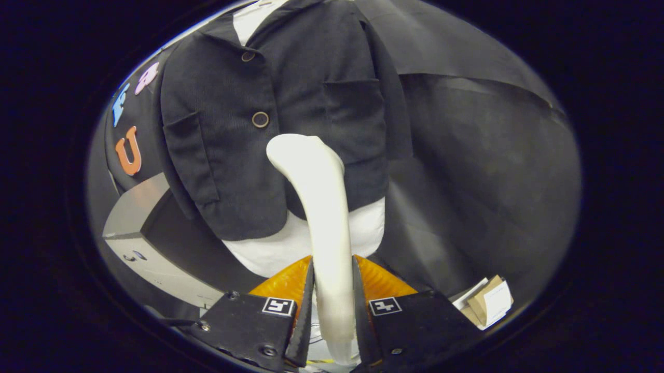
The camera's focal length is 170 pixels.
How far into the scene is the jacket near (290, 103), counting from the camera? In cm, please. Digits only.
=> 18.8
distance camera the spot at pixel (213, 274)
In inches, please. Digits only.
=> 10.4
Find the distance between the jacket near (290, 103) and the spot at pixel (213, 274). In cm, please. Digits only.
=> 44.3
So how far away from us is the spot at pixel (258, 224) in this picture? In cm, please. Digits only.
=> 23.6
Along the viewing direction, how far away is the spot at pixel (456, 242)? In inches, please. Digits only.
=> 21.3
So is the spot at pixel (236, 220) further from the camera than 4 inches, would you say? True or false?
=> True
